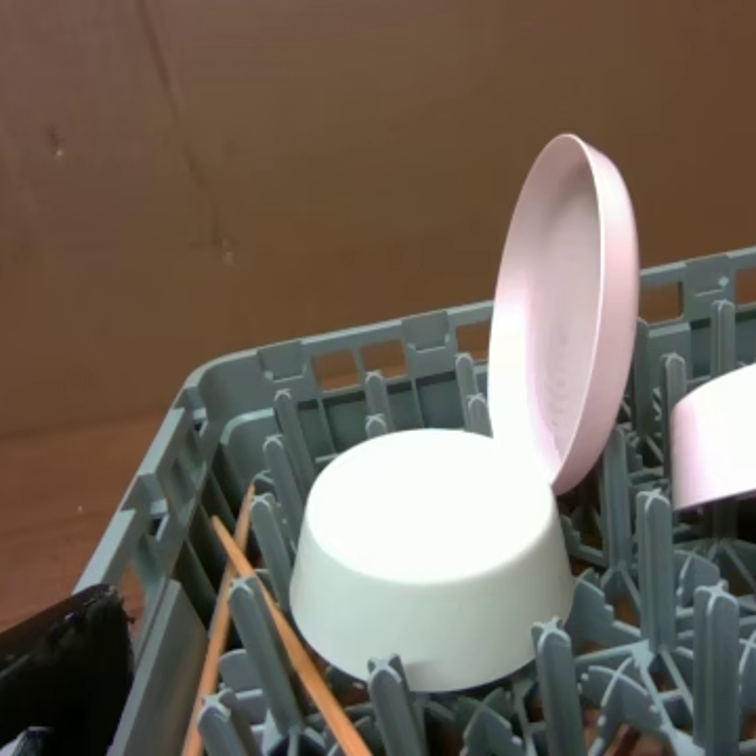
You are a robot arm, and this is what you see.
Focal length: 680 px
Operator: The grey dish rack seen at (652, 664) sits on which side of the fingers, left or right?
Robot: Right.
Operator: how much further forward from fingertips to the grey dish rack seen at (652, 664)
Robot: Approximately 0.135m.
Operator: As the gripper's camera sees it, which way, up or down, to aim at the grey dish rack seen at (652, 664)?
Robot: Down.
